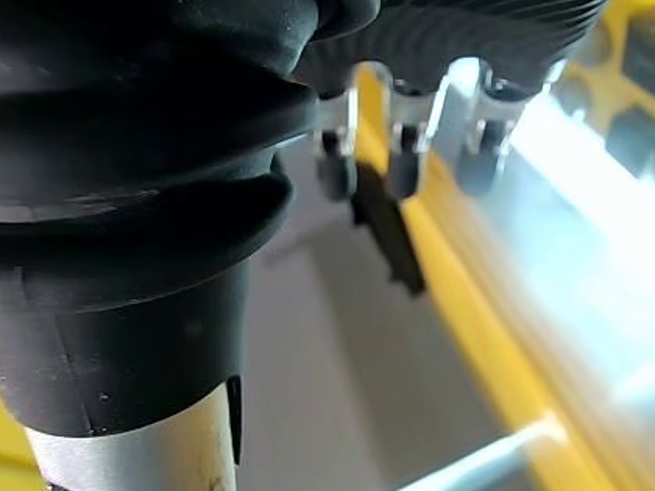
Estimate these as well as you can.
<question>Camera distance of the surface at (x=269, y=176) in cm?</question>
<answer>7.6 cm</answer>
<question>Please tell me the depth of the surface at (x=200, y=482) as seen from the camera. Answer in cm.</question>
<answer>8.8 cm</answer>
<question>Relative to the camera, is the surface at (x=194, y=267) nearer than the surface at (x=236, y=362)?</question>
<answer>yes</answer>
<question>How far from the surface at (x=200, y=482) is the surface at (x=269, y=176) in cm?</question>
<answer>5.8 cm</answer>
